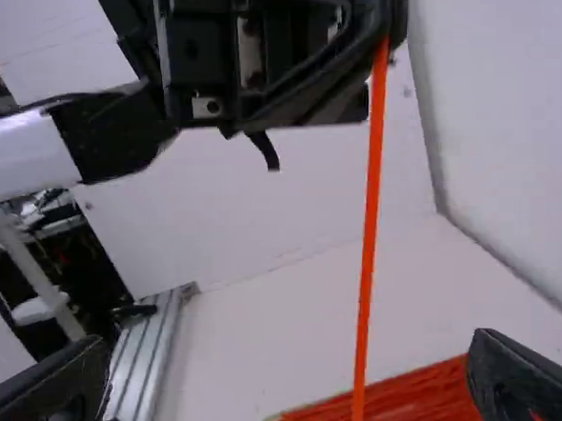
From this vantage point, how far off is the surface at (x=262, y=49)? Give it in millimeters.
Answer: 154
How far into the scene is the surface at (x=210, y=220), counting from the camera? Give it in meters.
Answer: 0.848
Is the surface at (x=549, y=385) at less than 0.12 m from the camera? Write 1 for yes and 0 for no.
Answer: 1
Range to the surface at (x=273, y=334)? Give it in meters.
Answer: 0.708
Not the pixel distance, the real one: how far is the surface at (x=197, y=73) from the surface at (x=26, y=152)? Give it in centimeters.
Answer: 16.1
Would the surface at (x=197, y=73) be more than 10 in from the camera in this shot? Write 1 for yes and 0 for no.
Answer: 0
